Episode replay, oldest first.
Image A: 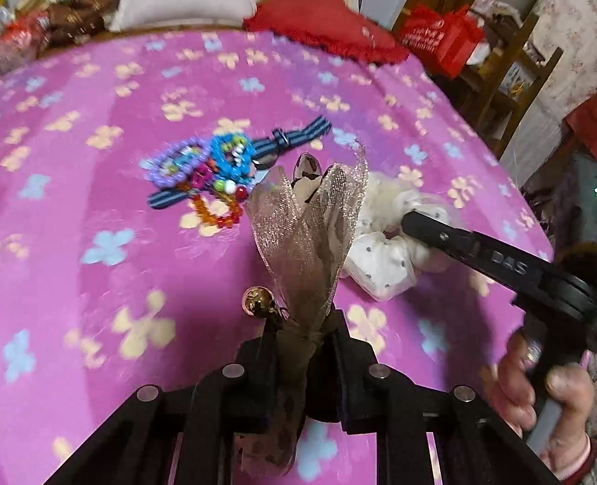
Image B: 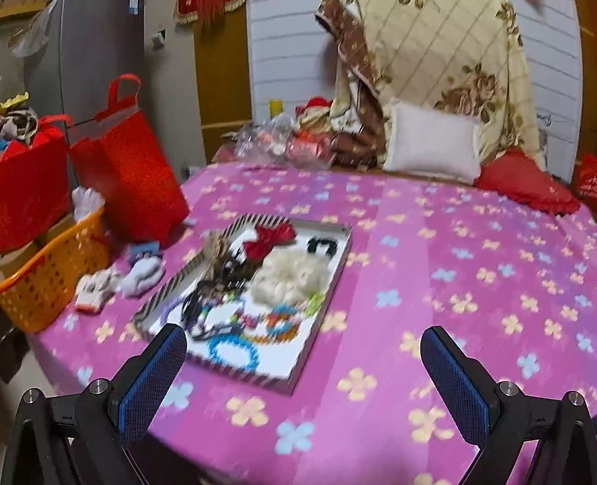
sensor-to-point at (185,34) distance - 1.224 metres
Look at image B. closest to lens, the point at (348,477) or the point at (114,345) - the point at (348,477)
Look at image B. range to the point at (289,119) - 1.152 metres
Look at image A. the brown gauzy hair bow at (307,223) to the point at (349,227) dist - 0.014 metres
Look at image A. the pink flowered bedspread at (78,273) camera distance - 0.167 metres
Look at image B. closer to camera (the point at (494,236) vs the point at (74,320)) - the point at (74,320)
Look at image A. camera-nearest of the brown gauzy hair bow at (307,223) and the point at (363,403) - the point at (363,403)
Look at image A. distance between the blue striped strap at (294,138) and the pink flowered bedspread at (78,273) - 0.249 metres
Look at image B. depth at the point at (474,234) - 0.535 metres
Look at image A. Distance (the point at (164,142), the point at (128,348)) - 0.204 metres
